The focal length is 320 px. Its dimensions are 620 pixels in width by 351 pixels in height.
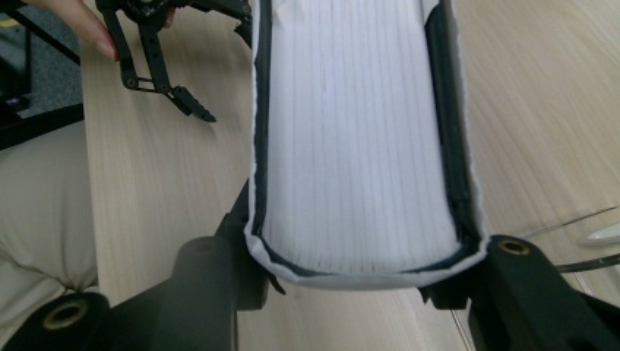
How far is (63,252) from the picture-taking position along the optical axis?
358mm

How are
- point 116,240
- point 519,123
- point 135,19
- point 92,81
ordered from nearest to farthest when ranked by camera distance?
point 135,19 → point 116,240 → point 519,123 → point 92,81

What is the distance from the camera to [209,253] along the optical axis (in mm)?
70

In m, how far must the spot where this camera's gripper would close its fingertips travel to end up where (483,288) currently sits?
0.055

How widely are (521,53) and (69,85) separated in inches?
56.18

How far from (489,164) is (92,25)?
1.081ft

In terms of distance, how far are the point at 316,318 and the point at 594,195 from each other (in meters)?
0.250

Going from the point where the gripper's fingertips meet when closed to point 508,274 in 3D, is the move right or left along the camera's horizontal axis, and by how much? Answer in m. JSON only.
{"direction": "right", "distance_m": 0.031}

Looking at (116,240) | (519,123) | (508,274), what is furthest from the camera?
(519,123)

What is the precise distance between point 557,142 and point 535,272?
280 mm

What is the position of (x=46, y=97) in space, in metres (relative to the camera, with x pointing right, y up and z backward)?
(-0.979, 0.289, -1.172)

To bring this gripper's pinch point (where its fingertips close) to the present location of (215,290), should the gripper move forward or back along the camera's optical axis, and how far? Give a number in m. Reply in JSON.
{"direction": "back", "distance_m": 0.053}

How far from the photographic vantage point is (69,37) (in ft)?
3.693

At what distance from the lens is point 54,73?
1.199 m

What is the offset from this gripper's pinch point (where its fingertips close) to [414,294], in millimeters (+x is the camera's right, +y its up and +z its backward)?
(72, -85, -130)

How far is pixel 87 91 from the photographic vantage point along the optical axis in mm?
309

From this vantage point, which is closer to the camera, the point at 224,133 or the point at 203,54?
the point at 224,133

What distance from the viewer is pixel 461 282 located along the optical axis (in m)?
0.077

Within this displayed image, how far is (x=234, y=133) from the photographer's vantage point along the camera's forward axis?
0.292 meters

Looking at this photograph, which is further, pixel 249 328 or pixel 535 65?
pixel 535 65

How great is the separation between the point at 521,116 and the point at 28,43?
1669 mm

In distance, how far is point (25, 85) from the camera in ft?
3.798

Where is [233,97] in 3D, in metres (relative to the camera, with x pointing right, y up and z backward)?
(-0.073, 0.074, -0.304)

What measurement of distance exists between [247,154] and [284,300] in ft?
0.416

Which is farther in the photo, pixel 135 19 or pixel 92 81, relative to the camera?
pixel 92 81

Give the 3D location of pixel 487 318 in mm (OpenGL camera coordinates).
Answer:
(39, -31, -69)

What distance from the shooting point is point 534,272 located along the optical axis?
64mm
